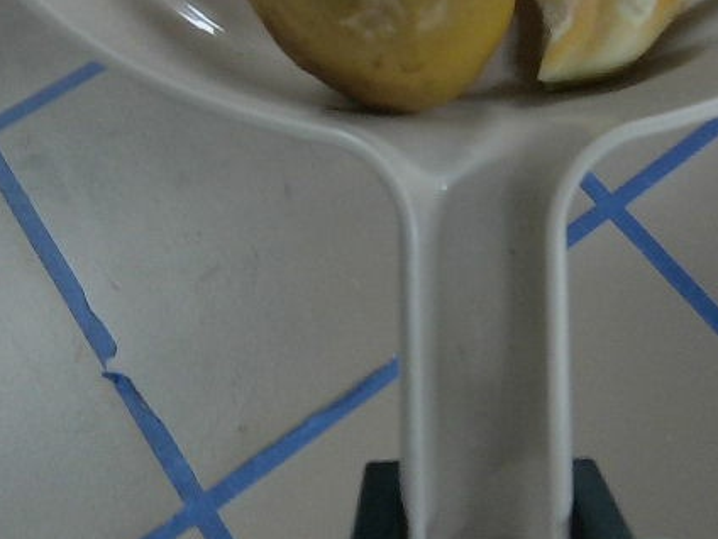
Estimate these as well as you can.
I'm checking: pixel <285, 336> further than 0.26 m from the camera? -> Yep
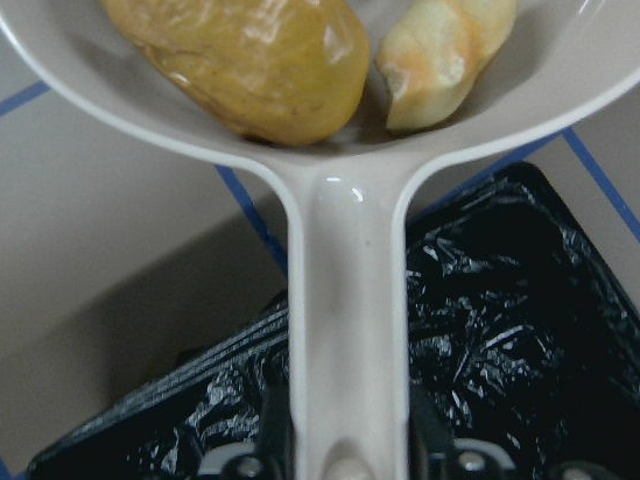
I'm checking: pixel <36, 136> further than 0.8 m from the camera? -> Nope
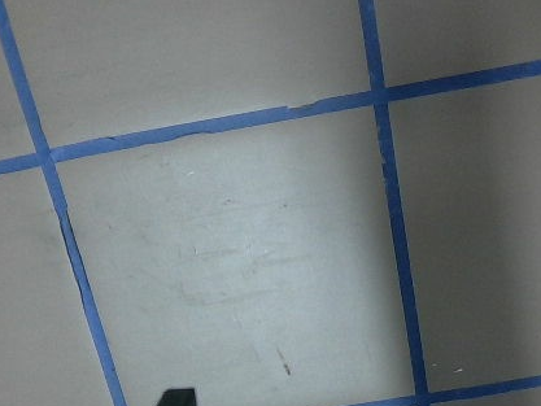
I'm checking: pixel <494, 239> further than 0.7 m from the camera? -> Nope
